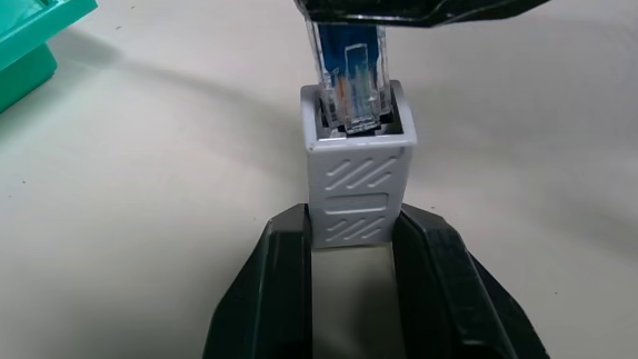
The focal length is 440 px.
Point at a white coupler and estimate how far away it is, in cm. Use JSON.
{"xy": [356, 178], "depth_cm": 8.5}
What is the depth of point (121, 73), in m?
0.172
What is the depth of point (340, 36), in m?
0.071
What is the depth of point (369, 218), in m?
0.093
